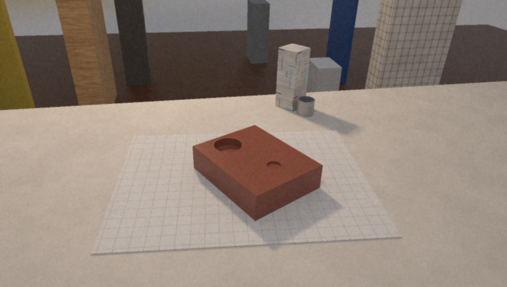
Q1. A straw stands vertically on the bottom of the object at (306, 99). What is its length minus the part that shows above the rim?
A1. ~0.021 metres

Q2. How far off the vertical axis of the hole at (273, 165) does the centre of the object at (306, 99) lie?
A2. ~0.243 metres

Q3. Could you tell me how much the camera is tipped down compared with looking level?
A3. ~30 degrees

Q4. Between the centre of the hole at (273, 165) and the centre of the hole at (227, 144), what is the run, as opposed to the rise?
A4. ~0.077 metres

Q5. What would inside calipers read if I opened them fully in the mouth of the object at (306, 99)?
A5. ~0.027 metres

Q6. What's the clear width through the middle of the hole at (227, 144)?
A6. ~0.038 metres

